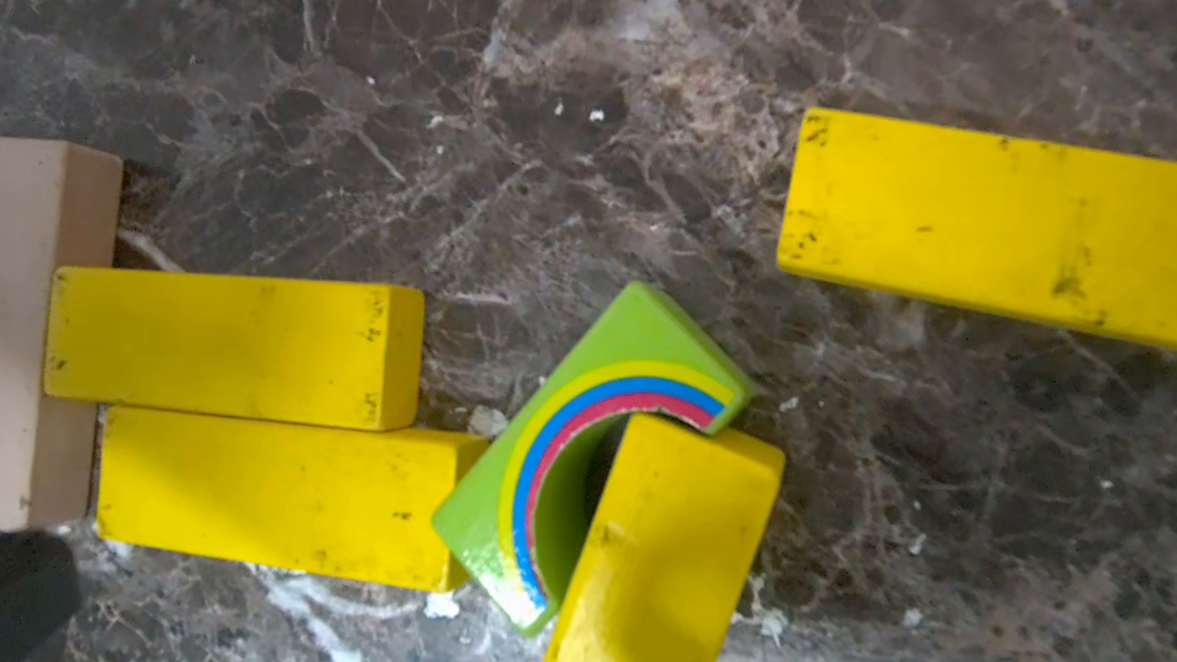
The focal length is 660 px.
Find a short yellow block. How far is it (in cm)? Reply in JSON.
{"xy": [658, 594], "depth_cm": 11.8}
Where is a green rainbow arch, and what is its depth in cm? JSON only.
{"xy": [589, 377], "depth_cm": 12.1}
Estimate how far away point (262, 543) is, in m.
0.15
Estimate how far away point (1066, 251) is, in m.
0.12
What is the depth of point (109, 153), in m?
0.17
